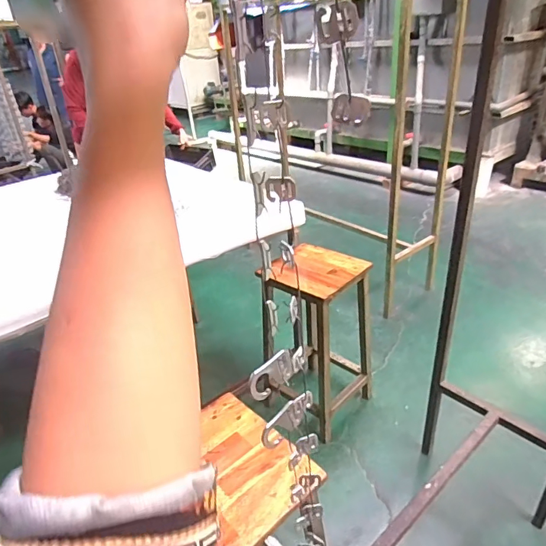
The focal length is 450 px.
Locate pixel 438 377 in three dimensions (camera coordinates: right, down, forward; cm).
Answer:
(53.2, 33.6, 143.8)

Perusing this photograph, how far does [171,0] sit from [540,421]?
219.8 cm

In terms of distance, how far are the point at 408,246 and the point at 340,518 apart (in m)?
1.363

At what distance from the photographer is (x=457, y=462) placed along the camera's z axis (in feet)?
3.890

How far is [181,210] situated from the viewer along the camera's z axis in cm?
170.5

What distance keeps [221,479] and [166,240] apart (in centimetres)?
73.7

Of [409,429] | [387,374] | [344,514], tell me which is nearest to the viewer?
[344,514]

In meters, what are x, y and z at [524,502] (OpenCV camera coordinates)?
(0.794, 0.725, 1.417)

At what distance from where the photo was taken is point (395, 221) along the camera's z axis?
2097 mm

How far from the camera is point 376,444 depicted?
66.16 inches

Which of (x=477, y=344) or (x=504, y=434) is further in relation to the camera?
(x=477, y=344)

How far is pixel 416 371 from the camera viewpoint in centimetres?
198.7

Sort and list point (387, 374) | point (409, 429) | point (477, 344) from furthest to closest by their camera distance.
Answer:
1. point (477, 344)
2. point (387, 374)
3. point (409, 429)

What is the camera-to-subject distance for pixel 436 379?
4.733 ft

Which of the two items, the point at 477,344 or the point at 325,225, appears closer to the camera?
the point at 477,344

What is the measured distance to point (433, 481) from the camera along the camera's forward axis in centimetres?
112.6

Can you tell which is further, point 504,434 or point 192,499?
point 504,434

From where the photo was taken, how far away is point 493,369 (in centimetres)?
208.2

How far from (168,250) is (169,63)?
9.2cm

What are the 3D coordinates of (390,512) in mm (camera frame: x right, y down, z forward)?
(379, 772, 1448)

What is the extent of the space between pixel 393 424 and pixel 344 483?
395 mm

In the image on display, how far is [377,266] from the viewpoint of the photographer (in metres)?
2.598

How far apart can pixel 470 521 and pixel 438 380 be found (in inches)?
18.99
